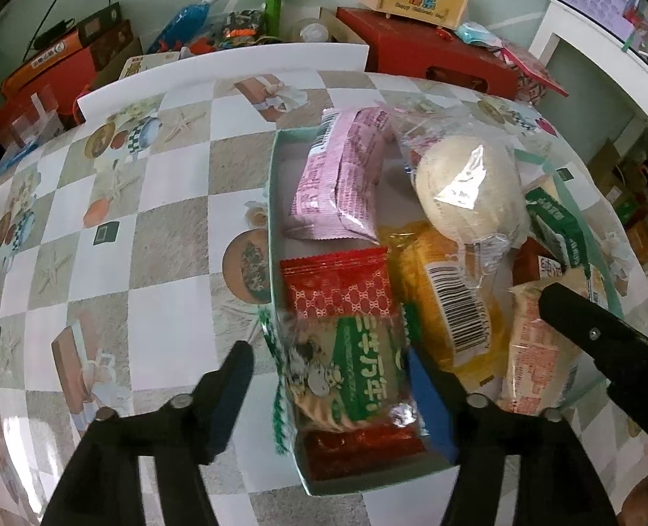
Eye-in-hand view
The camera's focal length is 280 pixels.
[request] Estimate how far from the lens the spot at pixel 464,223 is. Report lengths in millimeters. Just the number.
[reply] 123
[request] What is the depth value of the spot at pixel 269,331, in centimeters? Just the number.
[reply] 12.0
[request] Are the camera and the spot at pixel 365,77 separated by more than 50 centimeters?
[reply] nope
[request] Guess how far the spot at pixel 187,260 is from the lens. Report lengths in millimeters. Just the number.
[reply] 170
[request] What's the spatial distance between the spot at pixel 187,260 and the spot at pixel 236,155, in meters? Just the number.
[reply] 0.101
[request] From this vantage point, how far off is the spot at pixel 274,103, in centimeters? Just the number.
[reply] 24.6
